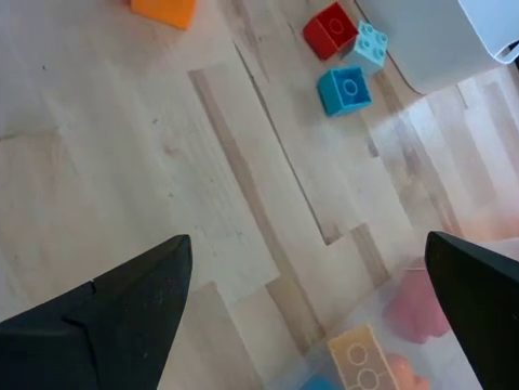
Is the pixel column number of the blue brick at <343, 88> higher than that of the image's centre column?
Yes
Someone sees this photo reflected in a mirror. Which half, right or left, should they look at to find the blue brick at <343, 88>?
Left
